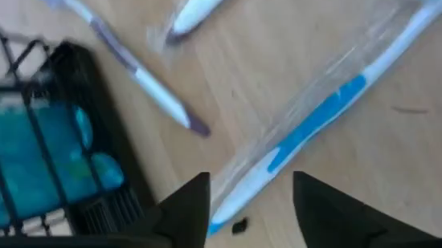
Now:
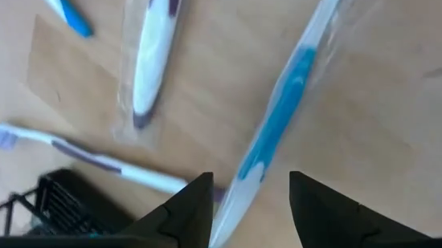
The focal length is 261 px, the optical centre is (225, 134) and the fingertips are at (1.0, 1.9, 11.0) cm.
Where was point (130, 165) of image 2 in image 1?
[146, 70]
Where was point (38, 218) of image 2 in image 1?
[49, 73]
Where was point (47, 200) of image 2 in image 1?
[59, 63]
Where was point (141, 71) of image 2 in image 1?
out of view
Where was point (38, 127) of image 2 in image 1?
[85, 1]
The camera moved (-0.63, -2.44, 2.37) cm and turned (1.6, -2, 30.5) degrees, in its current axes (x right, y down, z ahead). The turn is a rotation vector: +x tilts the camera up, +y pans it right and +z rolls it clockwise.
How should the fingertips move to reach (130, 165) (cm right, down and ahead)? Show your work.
Match in image 1: (146, 70)
Lens distortion: small
Without the rotation = (146, 70) rotated by (-1.6, 2, -30.5) degrees = (136, 124)
Disparity in y = 124 - 165 = -41 px
Pixels from centre = 124 - 134 = -10 px
Depth = (focal length * move down - pixels from centre * move ahead) / disparity = (261 * (-2.44) - (-10) * 2.37) / (-41) = (-636.84 - (-23.7)) / (-41) = -613.14 / (-41) = 15.0 cm
Right of the camera = (x - centre x) * depth / focal length = (130 - 225) * 15.0 / 261 = -5.5 cm
Down from the camera = (y - centre y) * depth / focal length = (165 - 134) * 15.0 / 261 = 1.8 cm
Offset = (right, down, depth) - fingertips = (-5.5, 1.8, 15.0) - (1.0, 1.9, 11.0) = (-6.5, -0.1, 4.0) cm
Is that point where the fingertips would close? no
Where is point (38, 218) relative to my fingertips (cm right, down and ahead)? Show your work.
Match in image 1: (49, 73)
Lens distortion: small
Without the rotation = (49, 73) rotated by (-1.6, 2, -30.5) degrees = (57, 174)
Disparity in y = 174 - 218 = -44 px
Pixels from centre = 174 - 134 = 40 px
Depth = (focal length * move down - pixels from centre * move ahead) / disparity = (261 * (-2.44) - 40 * 2.37) / (-44) = (-636.84 - 94.8) / (-44) = -731.64 / (-44) = 16.6 cm
Right of the camera = (x - centre x) * depth / focal length = (38 - 225) * 16.6 / 261 = -11.9 cm
Down from the camera = (y - centre y) * depth / focal length = (218 - 134) * 16.6 / 261 = 5.3 cm
Offset = (right, down, depth) - fingertips = (-11.9, 5.3, 16.6) - (1.0, 1.9, 11.0) = (-12.9, 3.4, 5.6) cm
Is that point where the fingertips would close? no
